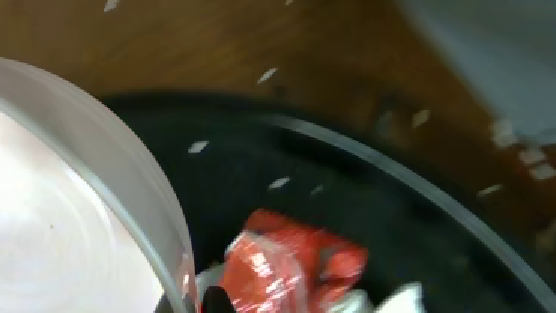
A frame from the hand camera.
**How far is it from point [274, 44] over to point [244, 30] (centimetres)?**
roughly 1.6cm

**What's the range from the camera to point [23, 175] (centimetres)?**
roughly 11.5cm

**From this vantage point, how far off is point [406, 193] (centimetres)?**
roughly 20.3cm

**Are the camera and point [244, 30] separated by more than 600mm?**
no

